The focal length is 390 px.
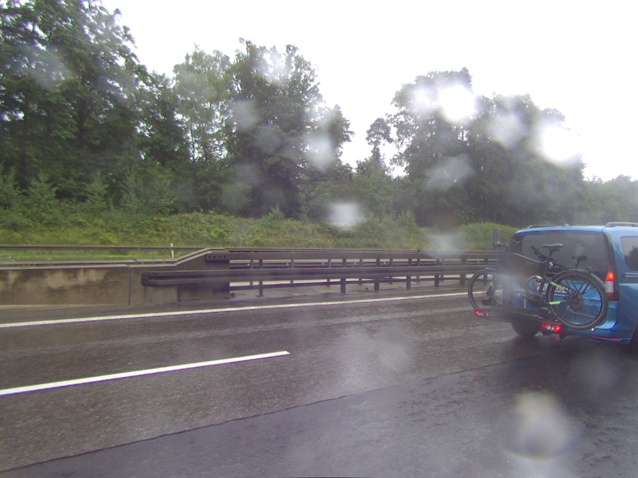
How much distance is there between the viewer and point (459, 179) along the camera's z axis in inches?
2424

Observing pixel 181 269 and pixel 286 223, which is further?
pixel 286 223

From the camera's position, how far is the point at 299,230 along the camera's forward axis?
41275 mm

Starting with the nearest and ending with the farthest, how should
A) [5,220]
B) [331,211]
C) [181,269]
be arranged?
1. [181,269]
2. [5,220]
3. [331,211]

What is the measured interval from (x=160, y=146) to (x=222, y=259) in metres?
40.4

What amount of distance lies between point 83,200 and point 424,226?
40.0 meters

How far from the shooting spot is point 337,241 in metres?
42.1

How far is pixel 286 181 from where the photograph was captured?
49.9 m

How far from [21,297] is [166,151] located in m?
47.0

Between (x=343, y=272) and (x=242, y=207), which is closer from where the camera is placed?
(x=343, y=272)

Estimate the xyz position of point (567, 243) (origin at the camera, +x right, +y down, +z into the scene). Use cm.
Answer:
(304, 5, 471)

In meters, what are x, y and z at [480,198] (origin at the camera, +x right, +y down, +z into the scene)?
(28.01, -6.77, 67.20)

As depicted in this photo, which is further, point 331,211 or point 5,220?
point 331,211

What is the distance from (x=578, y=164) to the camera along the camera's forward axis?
3038 inches

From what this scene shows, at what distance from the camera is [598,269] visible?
448 cm

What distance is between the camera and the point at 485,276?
5.56 metres

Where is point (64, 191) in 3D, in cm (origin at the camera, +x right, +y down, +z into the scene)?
(-2459, -445, 3873)

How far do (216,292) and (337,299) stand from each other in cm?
308

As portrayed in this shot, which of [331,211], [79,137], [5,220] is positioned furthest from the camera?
[331,211]

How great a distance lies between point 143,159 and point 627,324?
47106mm

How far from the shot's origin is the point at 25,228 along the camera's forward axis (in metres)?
29.6

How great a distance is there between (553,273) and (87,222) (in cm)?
3450

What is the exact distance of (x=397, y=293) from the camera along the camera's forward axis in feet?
36.6
